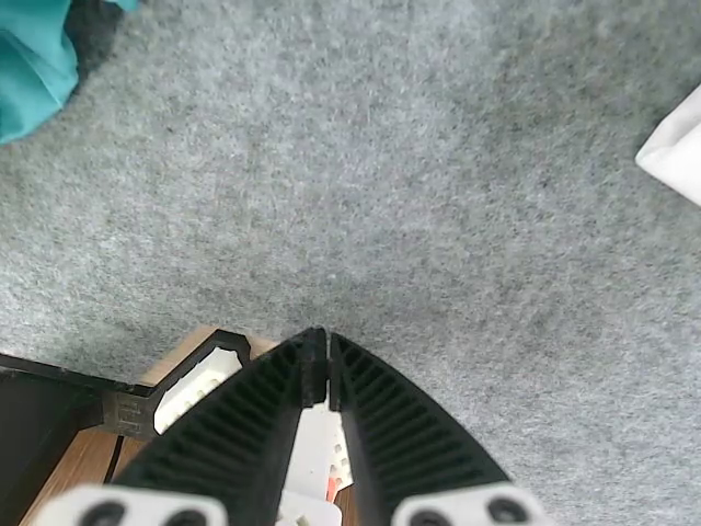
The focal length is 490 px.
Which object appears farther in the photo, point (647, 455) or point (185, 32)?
point (647, 455)

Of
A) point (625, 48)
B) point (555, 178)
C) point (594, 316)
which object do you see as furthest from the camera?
point (594, 316)

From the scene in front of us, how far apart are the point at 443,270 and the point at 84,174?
0.14 metres

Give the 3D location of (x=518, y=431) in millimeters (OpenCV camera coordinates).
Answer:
(79, 84, 247)

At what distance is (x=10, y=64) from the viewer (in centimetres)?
15.4

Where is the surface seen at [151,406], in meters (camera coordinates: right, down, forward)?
(-0.107, 0.073, 0.253)

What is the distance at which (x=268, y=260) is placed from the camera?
200 millimetres

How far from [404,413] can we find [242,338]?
139mm

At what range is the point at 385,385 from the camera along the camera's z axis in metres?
0.11

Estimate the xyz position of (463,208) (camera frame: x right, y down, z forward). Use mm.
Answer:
(38, -20, 181)

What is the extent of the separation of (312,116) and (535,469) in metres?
0.21

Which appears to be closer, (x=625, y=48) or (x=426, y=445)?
(x=426, y=445)

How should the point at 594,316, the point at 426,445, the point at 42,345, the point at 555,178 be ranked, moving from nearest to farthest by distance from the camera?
1. the point at 426,445
2. the point at 555,178
3. the point at 594,316
4. the point at 42,345

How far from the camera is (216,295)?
0.21 m

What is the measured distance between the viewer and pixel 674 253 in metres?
0.18

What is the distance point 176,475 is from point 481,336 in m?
0.16

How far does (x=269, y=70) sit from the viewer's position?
0.523 feet

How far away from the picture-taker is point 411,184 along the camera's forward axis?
17.7cm

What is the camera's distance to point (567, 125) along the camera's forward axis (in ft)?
0.53

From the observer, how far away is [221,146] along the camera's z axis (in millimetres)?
175

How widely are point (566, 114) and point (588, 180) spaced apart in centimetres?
2.6

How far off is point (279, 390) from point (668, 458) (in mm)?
235

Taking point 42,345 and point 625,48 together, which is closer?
point 625,48
